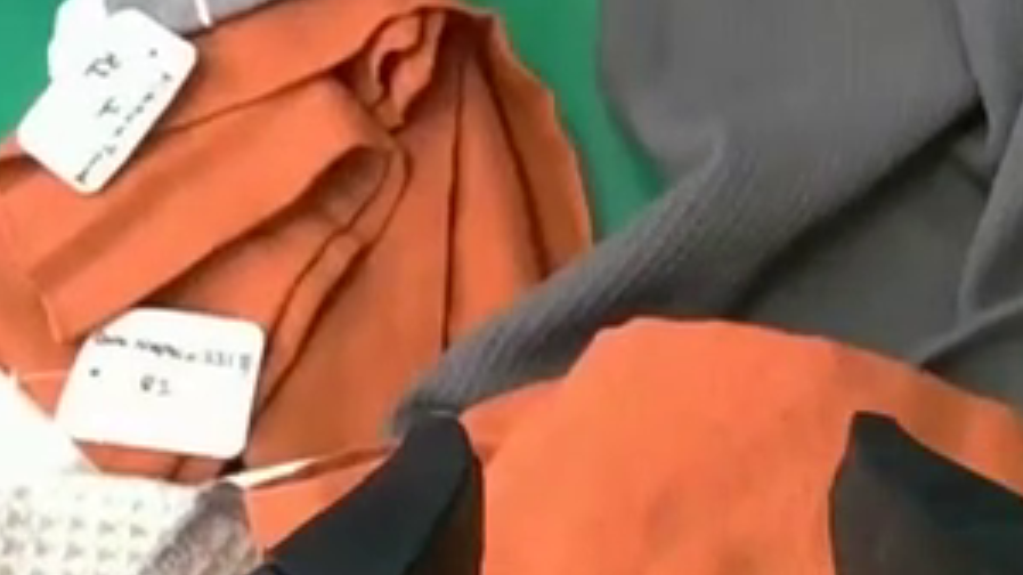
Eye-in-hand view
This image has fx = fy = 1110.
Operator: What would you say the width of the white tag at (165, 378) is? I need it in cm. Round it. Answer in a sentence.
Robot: The real-world width of the white tag at (165, 378) is close to 4 cm.
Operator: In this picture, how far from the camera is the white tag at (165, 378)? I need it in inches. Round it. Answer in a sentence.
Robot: The white tag at (165, 378) sits 11 in from the camera.
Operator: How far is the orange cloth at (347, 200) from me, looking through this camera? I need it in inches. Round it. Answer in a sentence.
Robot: The orange cloth at (347, 200) lies at roughly 12 in from the camera.
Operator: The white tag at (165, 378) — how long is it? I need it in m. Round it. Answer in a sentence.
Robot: The overall length of the white tag at (165, 378) works out to 0.05 m.
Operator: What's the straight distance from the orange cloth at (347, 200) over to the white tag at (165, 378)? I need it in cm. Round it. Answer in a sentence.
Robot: The real-world distance between the orange cloth at (347, 200) and the white tag at (165, 378) is approximately 7 cm.
